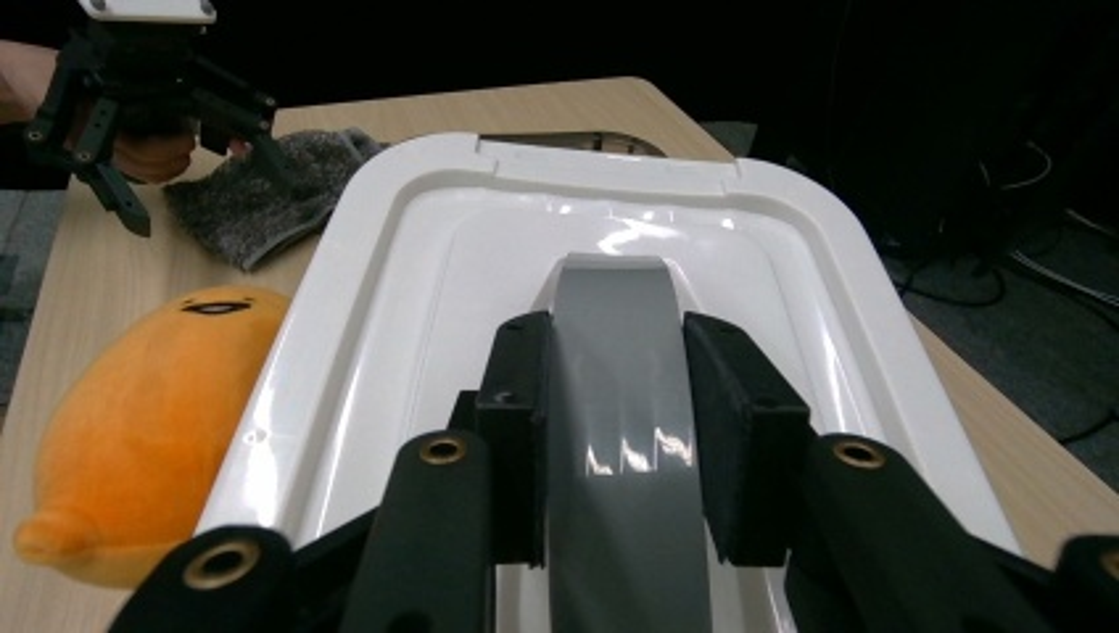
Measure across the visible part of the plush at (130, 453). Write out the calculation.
Actual size ~ 12.6 cm
Edges: (77, 579), (199, 290)
Apparent size = sqrt((199 - 77)**2 + (579 - 290)**2) = 314 px
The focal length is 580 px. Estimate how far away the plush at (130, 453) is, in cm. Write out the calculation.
Depth = focal length * actual size / apparent size = 580 * 12.6 / 314 = 23.3 cm
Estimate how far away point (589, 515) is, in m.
0.080
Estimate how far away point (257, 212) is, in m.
0.440
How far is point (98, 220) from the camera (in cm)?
44.7
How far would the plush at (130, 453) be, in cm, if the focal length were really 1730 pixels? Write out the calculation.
Depth = focal length * actual size / apparent size = 1730 * 12.6 / 314 = 69.4 cm
